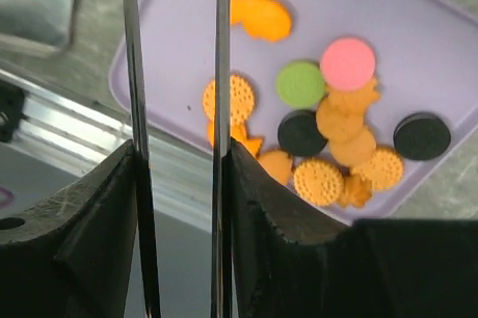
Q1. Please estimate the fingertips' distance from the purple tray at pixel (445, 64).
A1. 11.4 inches

